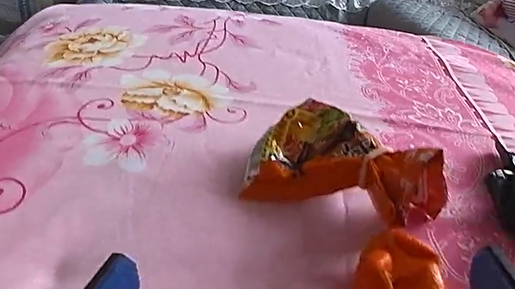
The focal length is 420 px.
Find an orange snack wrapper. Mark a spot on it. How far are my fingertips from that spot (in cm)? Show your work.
Where the fingertips would meet: pixel (303, 248), depth ≈ 13.1 cm
Orange snack wrapper: pixel (317, 152), depth ≈ 28.8 cm
Forward = object depth − fingertip depth = 28.8 − 13.1 = 15.7 cm
Right of the fingertips ≈ 0.9 cm
Down from the fingertips ≈ -2.5 cm
Total distance = √(forward² + right² + down²) = √(15.7² + 0.9² + (-2.5)²) = 15.9 cm
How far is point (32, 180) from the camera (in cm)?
24.4
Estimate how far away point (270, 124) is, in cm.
34.8
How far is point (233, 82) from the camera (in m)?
0.40
